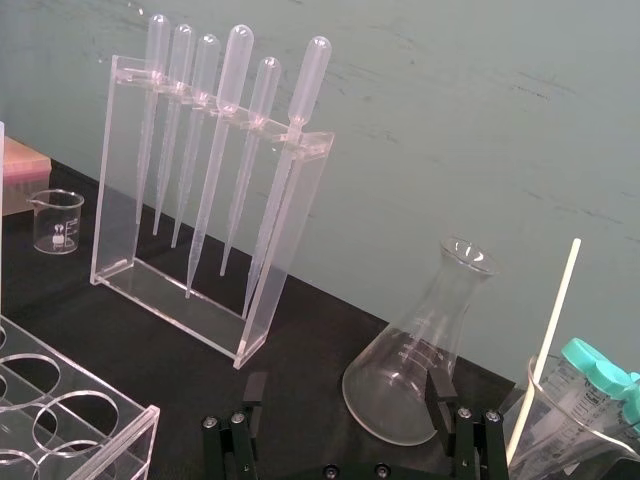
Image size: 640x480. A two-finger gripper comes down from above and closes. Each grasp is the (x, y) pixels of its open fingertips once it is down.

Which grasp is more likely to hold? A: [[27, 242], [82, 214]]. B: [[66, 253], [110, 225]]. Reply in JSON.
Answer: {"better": "A", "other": "slips"}

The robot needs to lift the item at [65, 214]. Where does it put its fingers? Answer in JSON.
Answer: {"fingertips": [[12, 225], [94, 228]]}

